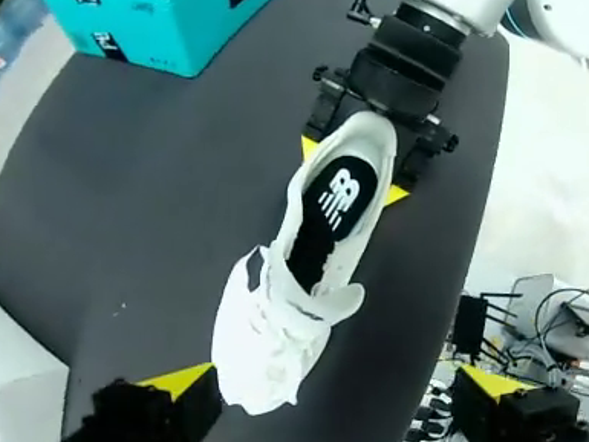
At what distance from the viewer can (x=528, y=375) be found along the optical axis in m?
0.796

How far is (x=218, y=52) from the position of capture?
0.404 metres

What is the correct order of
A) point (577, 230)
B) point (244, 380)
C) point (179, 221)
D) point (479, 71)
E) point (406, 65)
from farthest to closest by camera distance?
point (577, 230) > point (479, 71) > point (179, 221) > point (244, 380) > point (406, 65)

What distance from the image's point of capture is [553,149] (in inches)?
49.30

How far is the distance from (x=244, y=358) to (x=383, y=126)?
229 millimetres

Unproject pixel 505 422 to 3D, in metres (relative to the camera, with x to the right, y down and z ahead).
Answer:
(0.056, 0.054, 0.060)

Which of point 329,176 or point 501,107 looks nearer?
point 329,176

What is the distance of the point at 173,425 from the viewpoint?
74mm

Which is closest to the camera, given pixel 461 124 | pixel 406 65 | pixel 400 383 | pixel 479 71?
pixel 406 65

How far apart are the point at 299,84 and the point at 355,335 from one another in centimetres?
31.0

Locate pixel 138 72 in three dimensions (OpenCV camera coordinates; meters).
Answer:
(-0.234, -0.221, 0.400)

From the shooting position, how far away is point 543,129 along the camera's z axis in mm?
1279

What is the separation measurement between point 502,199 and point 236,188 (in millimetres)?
1247

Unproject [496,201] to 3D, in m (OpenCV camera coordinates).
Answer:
(0.841, -0.103, 1.165)

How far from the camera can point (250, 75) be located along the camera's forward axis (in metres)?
0.393

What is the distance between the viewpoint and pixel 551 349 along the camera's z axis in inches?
28.39

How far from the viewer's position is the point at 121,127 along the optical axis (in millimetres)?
377

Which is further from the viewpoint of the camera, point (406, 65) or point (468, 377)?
point (406, 65)

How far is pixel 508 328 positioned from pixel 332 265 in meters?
0.959

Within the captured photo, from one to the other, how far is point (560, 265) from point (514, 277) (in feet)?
1.386

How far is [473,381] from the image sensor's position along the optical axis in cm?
8.5

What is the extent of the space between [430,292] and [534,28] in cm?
31.1

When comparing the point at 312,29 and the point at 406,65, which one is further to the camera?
the point at 312,29
